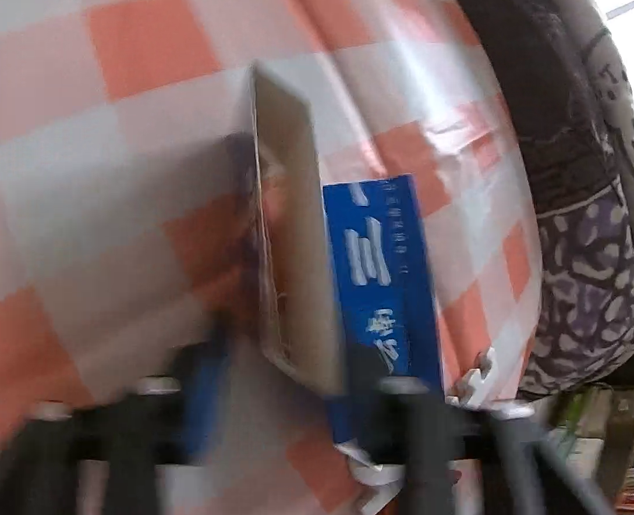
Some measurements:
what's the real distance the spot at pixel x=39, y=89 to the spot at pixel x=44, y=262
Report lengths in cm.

7

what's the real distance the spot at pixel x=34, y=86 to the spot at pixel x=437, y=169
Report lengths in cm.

23

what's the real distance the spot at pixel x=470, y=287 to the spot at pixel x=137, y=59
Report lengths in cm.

24

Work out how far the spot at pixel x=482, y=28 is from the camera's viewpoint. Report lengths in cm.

30

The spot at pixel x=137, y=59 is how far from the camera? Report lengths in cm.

13

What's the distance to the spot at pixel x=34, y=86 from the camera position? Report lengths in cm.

10

